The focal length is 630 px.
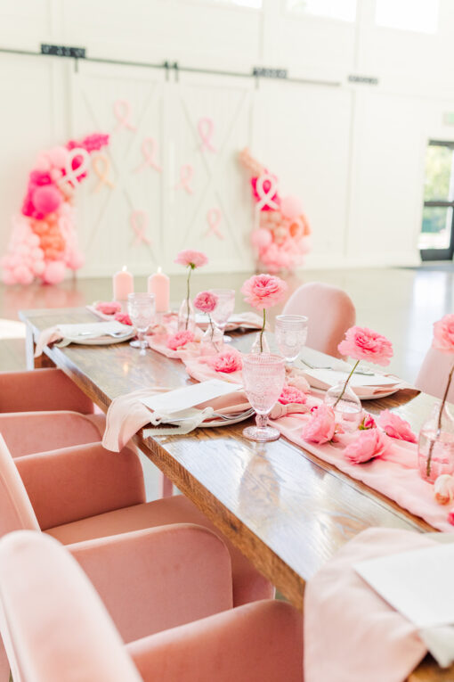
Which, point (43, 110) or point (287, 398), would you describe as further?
point (43, 110)

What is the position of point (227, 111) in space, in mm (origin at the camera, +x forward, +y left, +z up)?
(9352, -7, 3382)

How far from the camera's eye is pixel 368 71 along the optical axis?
10273 millimetres

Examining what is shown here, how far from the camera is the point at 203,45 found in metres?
8.96

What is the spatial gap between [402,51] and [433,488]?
432 inches

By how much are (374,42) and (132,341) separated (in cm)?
972

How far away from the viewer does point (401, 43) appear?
10430mm

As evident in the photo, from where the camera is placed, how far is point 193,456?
1.22 metres

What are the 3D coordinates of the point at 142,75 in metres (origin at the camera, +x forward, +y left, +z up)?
(8.68, 1.15, 3.64)

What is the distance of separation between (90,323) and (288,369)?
3.43ft

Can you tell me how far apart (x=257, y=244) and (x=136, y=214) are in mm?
1885

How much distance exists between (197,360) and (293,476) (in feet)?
2.59

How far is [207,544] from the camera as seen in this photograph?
3.93ft

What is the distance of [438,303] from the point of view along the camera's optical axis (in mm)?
7281

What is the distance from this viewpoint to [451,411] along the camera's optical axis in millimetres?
1500

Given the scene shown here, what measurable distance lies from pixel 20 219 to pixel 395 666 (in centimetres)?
784

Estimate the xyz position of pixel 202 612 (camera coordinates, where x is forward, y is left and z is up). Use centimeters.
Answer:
(119, 5, -51)

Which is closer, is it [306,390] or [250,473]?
[250,473]

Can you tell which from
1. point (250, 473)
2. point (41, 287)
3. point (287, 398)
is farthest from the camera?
point (41, 287)

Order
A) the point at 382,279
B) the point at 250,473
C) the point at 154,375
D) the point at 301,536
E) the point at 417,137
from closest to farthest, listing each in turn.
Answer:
the point at 301,536 < the point at 250,473 < the point at 154,375 < the point at 382,279 < the point at 417,137

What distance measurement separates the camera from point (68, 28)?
8156 millimetres

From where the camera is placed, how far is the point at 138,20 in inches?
335

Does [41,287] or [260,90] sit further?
[260,90]
